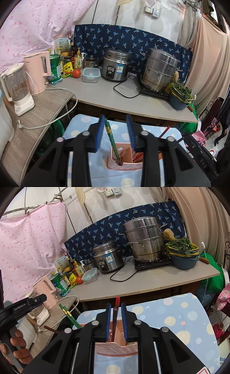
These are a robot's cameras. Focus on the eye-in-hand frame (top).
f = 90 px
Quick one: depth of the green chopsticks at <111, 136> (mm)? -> approx. 198 mm
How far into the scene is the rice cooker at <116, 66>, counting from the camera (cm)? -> approx. 67.0 cm
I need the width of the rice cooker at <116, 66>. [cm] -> approx. 25.1 cm
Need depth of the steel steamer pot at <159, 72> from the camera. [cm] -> approx. 56.4 cm
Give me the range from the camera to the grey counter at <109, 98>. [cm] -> approx. 56.7 cm
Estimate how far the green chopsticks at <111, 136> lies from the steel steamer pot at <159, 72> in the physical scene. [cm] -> approx. 55.6 cm
